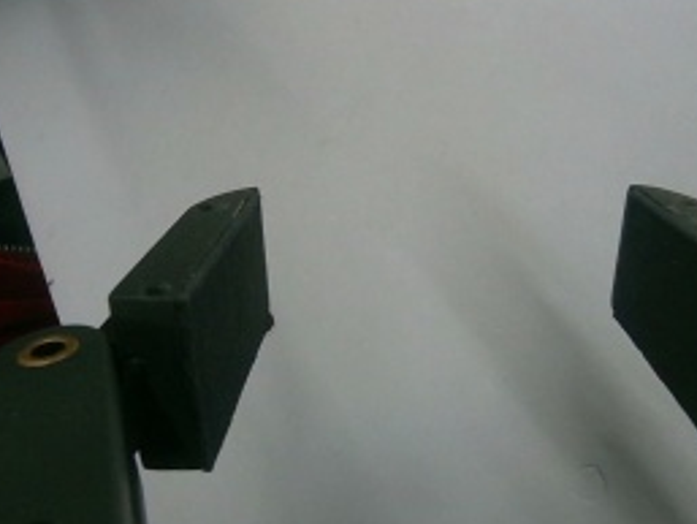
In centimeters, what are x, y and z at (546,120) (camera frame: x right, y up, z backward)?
(5.7, 4.1, -16.4)

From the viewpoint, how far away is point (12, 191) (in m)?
0.287

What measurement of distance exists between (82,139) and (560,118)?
180mm

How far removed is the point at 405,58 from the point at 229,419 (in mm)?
144

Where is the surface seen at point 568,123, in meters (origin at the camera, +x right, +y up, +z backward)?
(0.062, 0.039, -0.161)

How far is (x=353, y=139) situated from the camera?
18.7 cm

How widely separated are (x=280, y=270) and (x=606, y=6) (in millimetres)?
128

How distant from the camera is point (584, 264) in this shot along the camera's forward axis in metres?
0.143

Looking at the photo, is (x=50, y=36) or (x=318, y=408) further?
(x=50, y=36)

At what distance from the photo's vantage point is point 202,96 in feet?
0.733

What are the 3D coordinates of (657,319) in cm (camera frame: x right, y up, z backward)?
(4.8, -0.9, -8.7)

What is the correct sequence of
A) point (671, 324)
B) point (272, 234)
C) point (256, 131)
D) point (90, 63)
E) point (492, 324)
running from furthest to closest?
point (90, 63) → point (256, 131) → point (272, 234) → point (492, 324) → point (671, 324)

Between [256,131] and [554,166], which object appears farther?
[256,131]

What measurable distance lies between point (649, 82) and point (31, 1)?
0.291 metres

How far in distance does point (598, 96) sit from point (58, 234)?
0.188 metres

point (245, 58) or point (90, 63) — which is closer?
point (245, 58)

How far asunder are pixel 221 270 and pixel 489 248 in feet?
0.289

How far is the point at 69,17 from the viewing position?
0.281 meters

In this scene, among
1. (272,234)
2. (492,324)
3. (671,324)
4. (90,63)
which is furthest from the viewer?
(90,63)

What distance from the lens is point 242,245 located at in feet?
0.316

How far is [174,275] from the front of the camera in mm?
79

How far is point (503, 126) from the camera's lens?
0.554 feet

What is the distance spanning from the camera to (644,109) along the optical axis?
154 millimetres
